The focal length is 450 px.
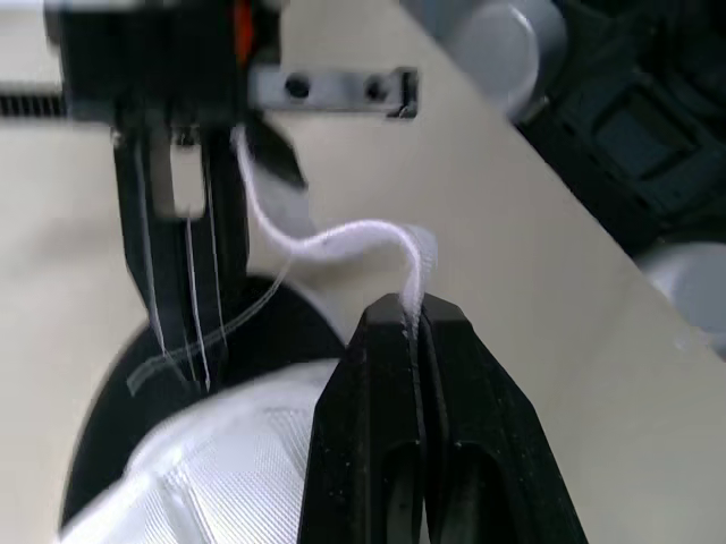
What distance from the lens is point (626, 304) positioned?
0.153 m

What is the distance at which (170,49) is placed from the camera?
0.090 m

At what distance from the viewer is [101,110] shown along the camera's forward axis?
93 millimetres

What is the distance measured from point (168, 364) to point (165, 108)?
0.225 ft

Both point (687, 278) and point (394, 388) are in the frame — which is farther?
point (687, 278)

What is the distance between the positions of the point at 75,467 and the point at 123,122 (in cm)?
10.2

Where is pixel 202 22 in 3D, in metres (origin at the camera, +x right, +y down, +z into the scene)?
(-0.032, -0.050, 0.088)

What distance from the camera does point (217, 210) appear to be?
0.114m

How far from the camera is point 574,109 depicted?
1.078 ft

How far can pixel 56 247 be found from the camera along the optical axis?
0.156 metres

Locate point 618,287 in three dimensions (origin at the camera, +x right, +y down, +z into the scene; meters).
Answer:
(0.090, 0.005, 0.155)

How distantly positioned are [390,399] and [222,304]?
0.070 meters

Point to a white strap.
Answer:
(339, 239)

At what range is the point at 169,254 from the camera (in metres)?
0.113

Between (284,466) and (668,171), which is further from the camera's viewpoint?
(668,171)

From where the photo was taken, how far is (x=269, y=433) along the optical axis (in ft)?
0.329

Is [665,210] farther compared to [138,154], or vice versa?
[665,210]

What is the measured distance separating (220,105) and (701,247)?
13.12 inches
